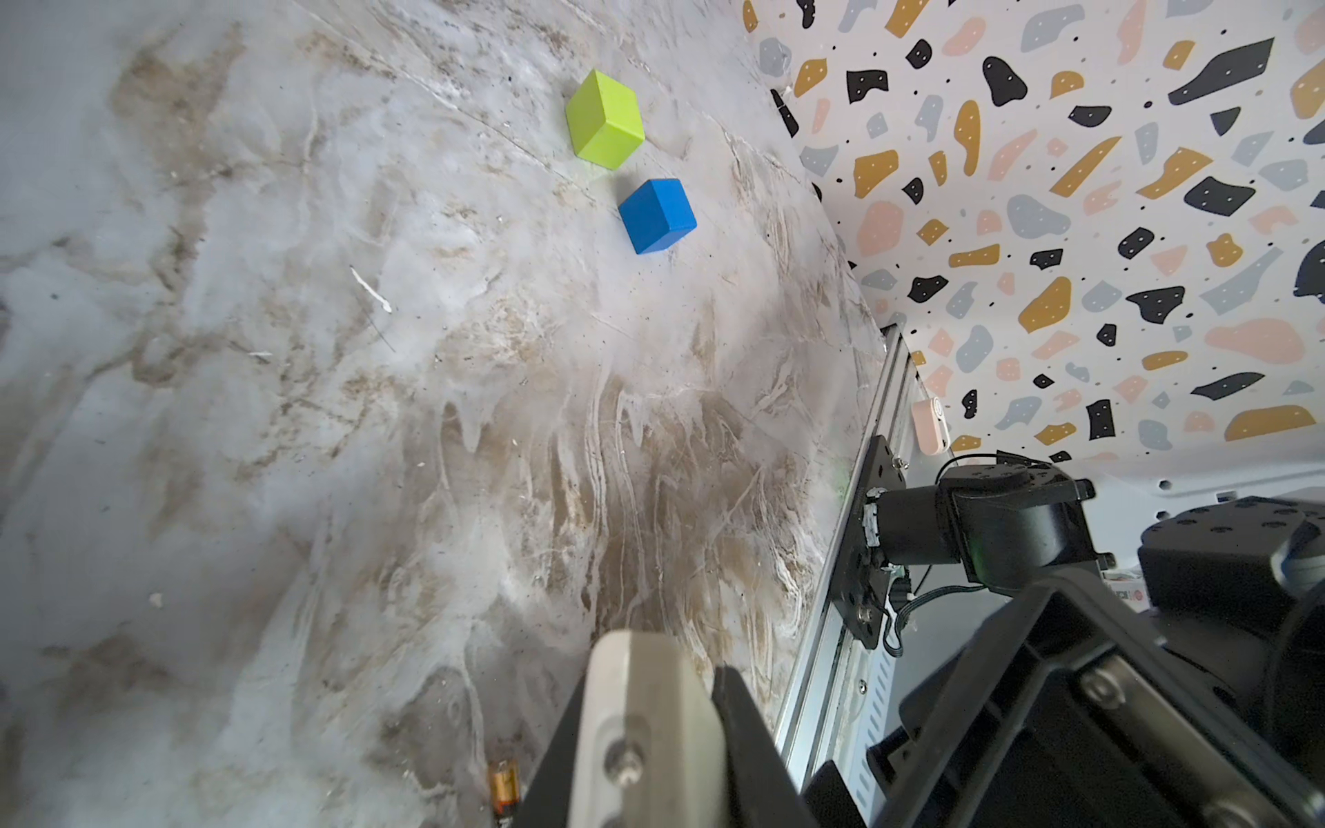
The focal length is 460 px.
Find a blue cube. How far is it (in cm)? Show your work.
Pixel: (655, 211)
Edges: (626, 227), (688, 201)
Size in pixels = √((688 - 626)² + (227 - 201)²) = 67 px
Actual size ≈ 4.0 cm
Distance = focal length × actual size / size in pixels = 460 × 4.0 / 67 = 27.5 cm
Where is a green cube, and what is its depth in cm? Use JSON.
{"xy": [604, 119], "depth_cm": 25.0}
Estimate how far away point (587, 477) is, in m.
0.23
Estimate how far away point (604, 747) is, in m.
0.06
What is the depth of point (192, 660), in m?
0.13
